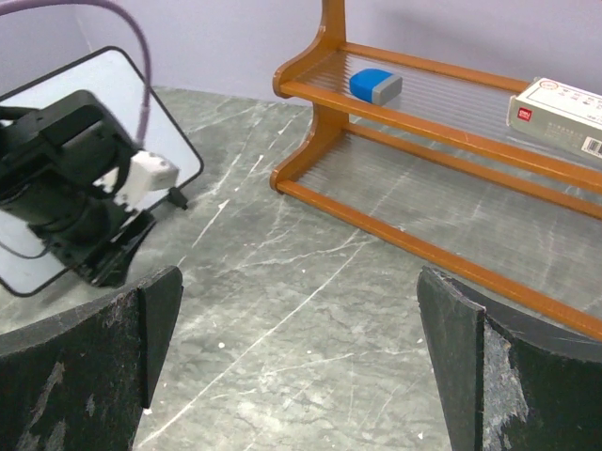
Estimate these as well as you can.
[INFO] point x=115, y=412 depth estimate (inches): 4.1
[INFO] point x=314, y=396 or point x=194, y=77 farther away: point x=194, y=77
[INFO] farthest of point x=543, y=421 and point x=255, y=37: point x=255, y=37
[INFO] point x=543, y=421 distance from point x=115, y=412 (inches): 3.8
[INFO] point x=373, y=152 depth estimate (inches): 25.6
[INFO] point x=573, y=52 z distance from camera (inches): 20.6
